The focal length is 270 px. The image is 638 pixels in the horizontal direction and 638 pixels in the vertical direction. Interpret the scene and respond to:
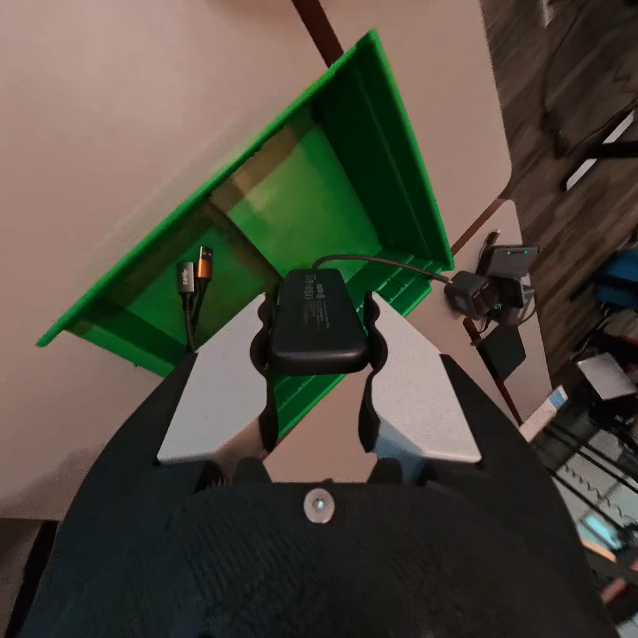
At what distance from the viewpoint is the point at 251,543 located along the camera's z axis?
4.5 centimetres

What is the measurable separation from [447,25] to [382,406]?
0.401 m

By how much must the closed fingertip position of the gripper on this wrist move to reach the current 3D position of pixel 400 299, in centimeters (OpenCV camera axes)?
(9.1, -0.8, 14.7)

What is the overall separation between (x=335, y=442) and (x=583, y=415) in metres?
4.820

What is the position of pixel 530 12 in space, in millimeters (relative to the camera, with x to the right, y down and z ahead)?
(836, -1213, 1058)

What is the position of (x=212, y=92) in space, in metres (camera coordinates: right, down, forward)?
(-0.088, -0.186, 0.220)

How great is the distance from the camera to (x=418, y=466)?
6.4 cm

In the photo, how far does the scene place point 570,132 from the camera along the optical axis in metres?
1.459

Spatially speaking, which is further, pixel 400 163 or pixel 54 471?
pixel 54 471

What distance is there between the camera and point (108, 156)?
210 millimetres

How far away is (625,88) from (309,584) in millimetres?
2620

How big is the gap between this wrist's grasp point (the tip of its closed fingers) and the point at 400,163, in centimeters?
15.6

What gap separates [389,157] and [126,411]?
0.381 meters

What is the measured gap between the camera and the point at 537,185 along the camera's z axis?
5.026ft

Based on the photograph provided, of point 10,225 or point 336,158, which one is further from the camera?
point 336,158

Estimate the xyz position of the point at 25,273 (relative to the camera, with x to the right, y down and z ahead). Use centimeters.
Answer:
(-24.0, -3.7, 21.8)

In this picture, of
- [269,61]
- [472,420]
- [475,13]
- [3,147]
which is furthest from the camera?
[475,13]

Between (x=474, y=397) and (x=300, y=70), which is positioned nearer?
(x=474, y=397)

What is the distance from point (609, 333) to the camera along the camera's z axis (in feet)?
10.349

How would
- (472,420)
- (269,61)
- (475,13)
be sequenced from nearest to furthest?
(472,420)
(269,61)
(475,13)

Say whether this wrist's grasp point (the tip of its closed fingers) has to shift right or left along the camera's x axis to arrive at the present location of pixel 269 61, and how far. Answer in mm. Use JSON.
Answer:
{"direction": "left", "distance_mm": 42}

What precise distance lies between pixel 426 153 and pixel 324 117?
149mm

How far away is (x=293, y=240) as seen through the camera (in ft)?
0.990

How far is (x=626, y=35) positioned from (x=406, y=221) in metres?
2.207

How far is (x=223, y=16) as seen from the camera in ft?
0.670

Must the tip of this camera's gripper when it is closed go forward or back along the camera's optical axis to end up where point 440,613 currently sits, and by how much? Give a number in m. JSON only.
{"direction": "back", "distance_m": 0.114}

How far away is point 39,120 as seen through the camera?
187 millimetres
